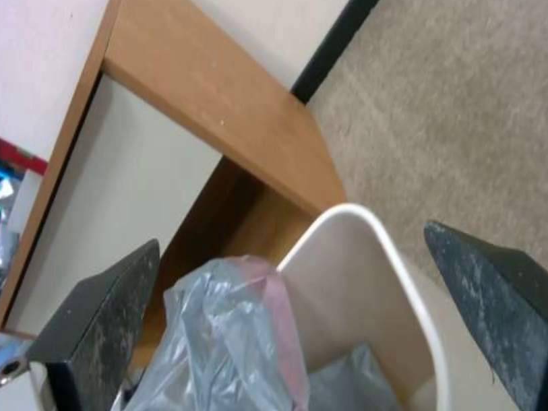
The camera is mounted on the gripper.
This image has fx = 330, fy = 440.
Query: Distance, the point at (x=355, y=160) to the point at (x=42, y=207) (m)?
Result: 0.506 meters
Query: Depth of the point at (x=316, y=352) from the viewer (m)?
Result: 0.369 meters
Query: Is the distance from the camera to the point at (x=42, y=207) smaller than the distance from the camera to the point at (x=286, y=245)? Return a boolean.
Result: true
Query: In this picture, how far from the camera is the point at (x=67, y=191) (m)?
Result: 0.387 meters
Query: Is it the point at (x=479, y=109) or the point at (x=355, y=160) that's farther from the camera?
Result: the point at (x=355, y=160)
Query: Could you estimate how far the point at (x=98, y=259) is from the camera (m)?
Result: 0.456 meters
Query: Checking: how far is the point at (x=286, y=245) from the point at (x=479, y=109) (m)?
Result: 0.342 meters
